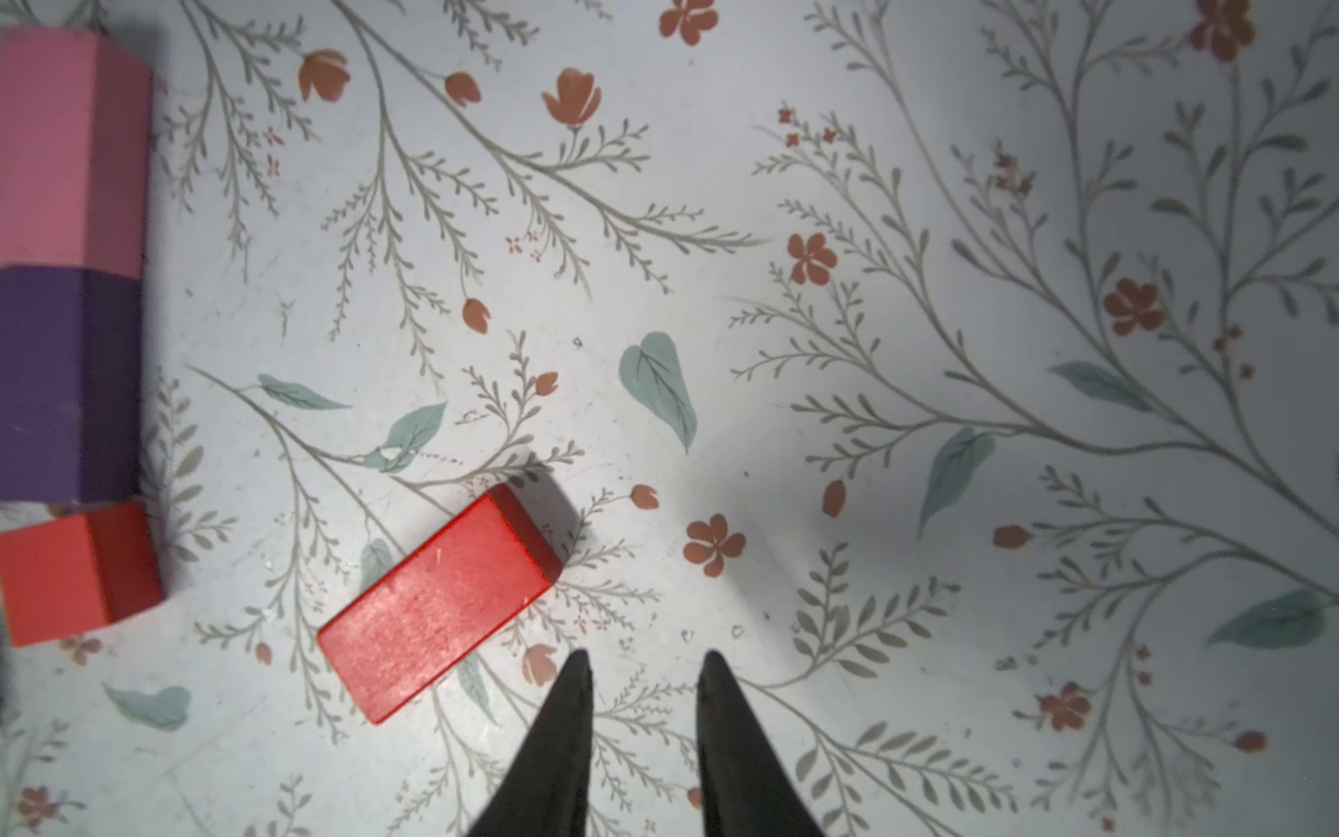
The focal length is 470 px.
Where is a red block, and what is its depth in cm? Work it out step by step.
Position in the image: (485, 565)
Edges: (404, 561), (474, 648)
Apparent span = √((474 - 404)² + (648 - 561)²) = 112 px
Physical span ≈ 2.8 cm
Depth = focal length · physical span / apparent span = 470 · 2.8 / 112 = 11.8 cm
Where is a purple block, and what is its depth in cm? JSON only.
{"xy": [100, 347], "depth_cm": 12.9}
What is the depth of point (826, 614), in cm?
13.4
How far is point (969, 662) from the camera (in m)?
0.132
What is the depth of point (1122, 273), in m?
0.131
